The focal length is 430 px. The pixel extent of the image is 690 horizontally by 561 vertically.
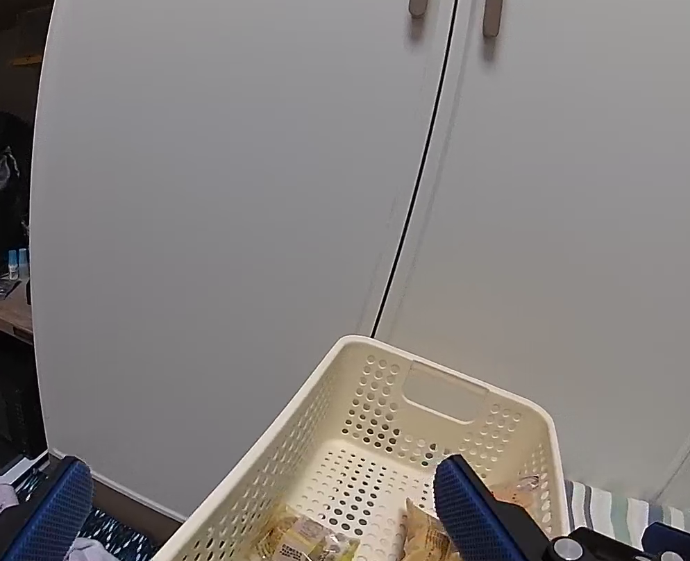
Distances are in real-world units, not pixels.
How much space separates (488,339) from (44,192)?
1.698ft

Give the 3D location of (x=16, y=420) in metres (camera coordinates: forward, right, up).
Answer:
(0.523, -0.537, -0.220)

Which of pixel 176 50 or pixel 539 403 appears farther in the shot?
pixel 539 403

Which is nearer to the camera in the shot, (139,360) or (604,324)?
(604,324)

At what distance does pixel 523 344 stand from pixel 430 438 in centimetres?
12.6

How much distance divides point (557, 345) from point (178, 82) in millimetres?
436

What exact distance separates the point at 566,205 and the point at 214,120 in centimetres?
32.4

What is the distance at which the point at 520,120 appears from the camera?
328mm

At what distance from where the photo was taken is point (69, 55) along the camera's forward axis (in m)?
0.36

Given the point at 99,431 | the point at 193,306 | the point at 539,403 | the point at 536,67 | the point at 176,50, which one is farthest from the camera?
the point at 99,431

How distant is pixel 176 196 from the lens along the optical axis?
39.4cm

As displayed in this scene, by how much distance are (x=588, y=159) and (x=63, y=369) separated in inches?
26.28

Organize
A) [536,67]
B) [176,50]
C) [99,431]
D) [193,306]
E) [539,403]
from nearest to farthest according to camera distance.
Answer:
[536,67] < [176,50] < [539,403] < [193,306] < [99,431]

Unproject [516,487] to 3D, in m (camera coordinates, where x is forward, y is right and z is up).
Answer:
(0.241, 0.119, -0.128)

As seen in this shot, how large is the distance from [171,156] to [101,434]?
40.6 cm

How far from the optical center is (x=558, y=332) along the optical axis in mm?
369

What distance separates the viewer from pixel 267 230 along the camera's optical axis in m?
0.39

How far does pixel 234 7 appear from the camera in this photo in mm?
332

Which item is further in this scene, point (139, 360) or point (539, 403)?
point (139, 360)

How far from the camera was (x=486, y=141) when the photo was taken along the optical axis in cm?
33.8

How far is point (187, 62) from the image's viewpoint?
35.3 cm

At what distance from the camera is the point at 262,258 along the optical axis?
1.309 feet

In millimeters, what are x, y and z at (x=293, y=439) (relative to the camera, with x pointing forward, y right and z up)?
(247, -30, -96)
